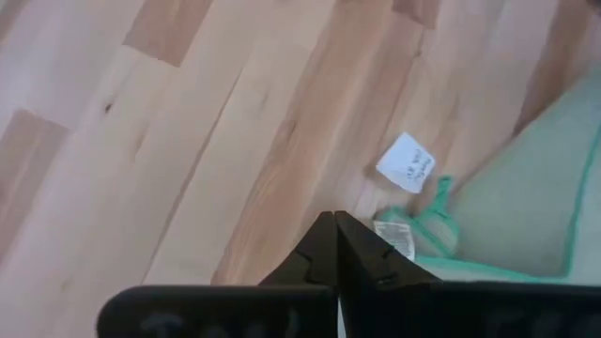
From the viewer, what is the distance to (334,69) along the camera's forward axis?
0.239m

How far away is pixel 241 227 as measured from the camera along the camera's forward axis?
0.733 feet

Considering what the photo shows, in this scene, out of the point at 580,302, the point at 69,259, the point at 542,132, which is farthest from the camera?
the point at 542,132

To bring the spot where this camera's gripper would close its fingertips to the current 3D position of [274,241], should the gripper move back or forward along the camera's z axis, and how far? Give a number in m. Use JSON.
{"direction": "forward", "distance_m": 0.115}

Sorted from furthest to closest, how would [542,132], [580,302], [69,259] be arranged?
1. [542,132]
2. [69,259]
3. [580,302]

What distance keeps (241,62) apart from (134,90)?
0.270 feet

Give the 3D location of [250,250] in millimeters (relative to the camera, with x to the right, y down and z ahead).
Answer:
(-38, 58, 223)

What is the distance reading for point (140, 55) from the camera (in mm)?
227

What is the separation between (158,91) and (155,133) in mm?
32

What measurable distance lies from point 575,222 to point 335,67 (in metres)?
0.230

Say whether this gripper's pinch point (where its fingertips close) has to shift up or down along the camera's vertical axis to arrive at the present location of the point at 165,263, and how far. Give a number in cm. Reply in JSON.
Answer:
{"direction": "down", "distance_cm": 4.8}

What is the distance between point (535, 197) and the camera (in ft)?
0.795

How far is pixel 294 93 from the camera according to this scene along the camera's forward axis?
0.769ft

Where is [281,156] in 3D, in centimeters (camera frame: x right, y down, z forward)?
(-1.6, -1.1, 23.0)

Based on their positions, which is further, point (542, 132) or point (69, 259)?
point (542, 132)

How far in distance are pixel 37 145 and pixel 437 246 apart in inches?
11.99

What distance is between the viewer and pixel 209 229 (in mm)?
222

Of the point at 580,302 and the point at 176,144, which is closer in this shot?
the point at 580,302

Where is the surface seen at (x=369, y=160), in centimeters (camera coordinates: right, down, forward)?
(5.2, -0.8, 23.4)

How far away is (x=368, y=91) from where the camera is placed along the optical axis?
0.785ft

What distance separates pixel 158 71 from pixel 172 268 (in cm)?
14.6

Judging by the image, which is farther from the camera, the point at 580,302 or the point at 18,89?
the point at 18,89

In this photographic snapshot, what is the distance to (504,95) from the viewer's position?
0.248m

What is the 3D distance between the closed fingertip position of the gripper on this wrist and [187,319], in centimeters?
7.7

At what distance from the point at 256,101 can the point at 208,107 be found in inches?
1.42

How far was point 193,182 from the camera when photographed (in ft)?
0.733

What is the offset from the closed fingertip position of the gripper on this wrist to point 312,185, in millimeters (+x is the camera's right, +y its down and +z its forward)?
(-3, -8, 120)
